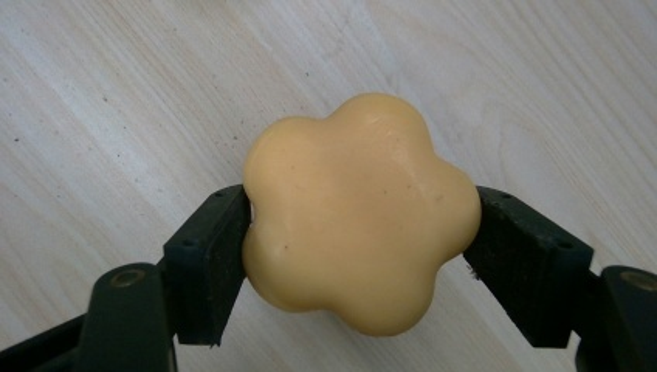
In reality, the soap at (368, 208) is 5 centimetres wide.
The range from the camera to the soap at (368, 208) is 7 centimetres.
